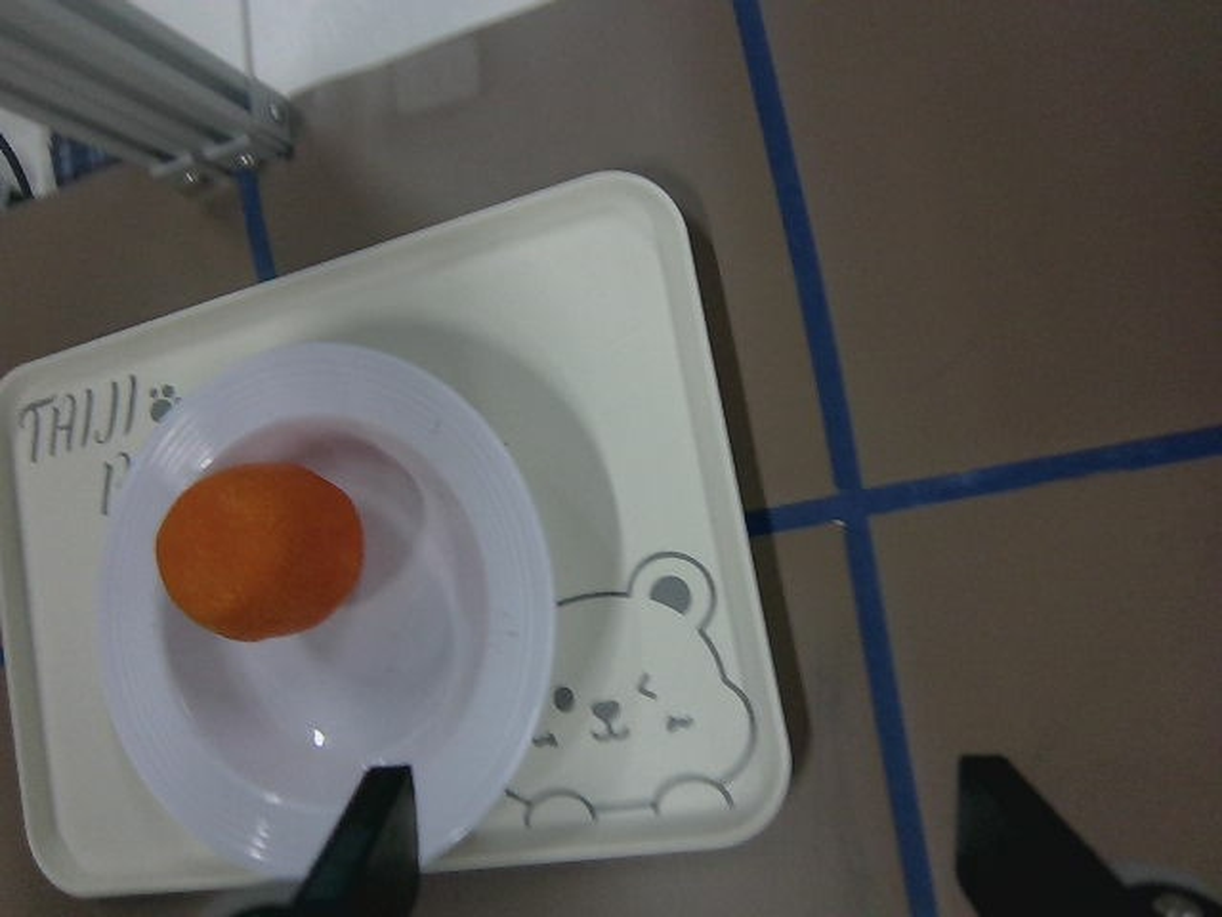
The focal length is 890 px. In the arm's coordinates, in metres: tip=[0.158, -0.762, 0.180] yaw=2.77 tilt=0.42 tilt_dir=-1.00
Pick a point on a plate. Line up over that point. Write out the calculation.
Plate: at (487, 629)
Going straight down, the gripper lands at: (816, 670)
Gap right in the picture ≈ -0.128 m
Gap up in the picture ≈ 0.015 m
Picture right, in the arm's axes = (cos(yaw), sin(yaw)) = (cos(2.77), sin(2.77)) = (-0.932, 0.363)
Picture up, in the arm's axes = (-sin(yaw), cos(yaw)) = (-0.363, -0.932)
Move = gap right · picture right + gap up · picture up = -0.128 · (-0.932, 0.363) + 0.015 · (-0.363, -0.932) = (0.114, -0.060) m
Target = tip + move = (0.158, -0.762) + (0.114, -0.060) = (0.272, -0.822) m
Distance to move = √(0.114² + (-0.060)²) = 0.129 m
Already lined up (within 0.02 m)? 0.129 ≥ 0.02, so no
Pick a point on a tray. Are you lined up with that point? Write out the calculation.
Tray: at (650, 363)
Going straight down, the gripper lands at: (816, 670)
Gap right in the picture ≈ -0.057 m
Gap up in the picture ≈ 0.119 m
Picture right, in the arm's axes = (cos(yaw), sin(yaw)) = (cos(2.77), sin(2.77)) = (-0.932, 0.363)
Picture up, in the arm's axes = (-sin(yaw), cos(yaw)) = (-0.363, -0.932)
Move = gap right · picture right + gap up · picture up = -0.057 · (-0.932, 0.363) + 0.119 · (-0.363, -0.932) = (0.010, -0.132) m
Target = tip + move = (0.158, -0.762) + (0.010, -0.132) = (0.168, -0.894) m
Distance to move = √(0.010² + (-0.132)²) = 0.132 m
Lined up (within 0.02 m)? 0.132 ≥ 0.02, so no
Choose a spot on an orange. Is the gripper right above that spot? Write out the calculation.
Orange: at (258, 553)
Going straight down, the gripper lands at: (816, 670)
Gap right in the picture ≈ -0.195 m
Gap up in the picture ≈ 0.048 m
Picture right, in the arm's axes = (cos(yaw), sin(yaw)) = (cos(2.77), sin(2.77)) = (-0.932, 0.363)
Picture up, in the arm's axes = (-sin(yaw), cos(yaw)) = (-0.363, -0.932)
Move = gap right · picture right + gap up · picture up = -0.195 · (-0.932, 0.363) + 0.048 · (-0.363, -0.932) = (0.164, -0.116) m
Target = tip + move = (0.158, -0.762) + (0.164, -0.116) = (0.322, -0.878) m
Distance to move = √(0.164² + (-0.116)²) = 0.201 m
Lined up (within 0.02 m)? 0.201 ≥ 0.02, so no
